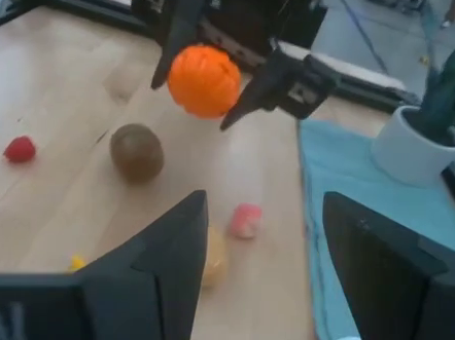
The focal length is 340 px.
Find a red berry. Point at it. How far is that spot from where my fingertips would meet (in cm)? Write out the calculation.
Where the fingertips would meet: at (259, 212), depth ≈ 10.9 cm
Red berry: at (21, 150), depth ≈ 31.9 cm
Forward = object depth − fingertip depth = 31.9 − 10.9 = 21.0 cm
Right of the fingertips ≈ -20.8 cm
Down from the fingertips ≈ -2.3 cm
Total distance = √(forward² + right² + down²) = √(21.0² + (-20.8)² + (-2.3)²) = 29.6 cm
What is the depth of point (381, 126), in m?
0.586
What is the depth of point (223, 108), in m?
0.228
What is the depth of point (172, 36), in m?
0.252
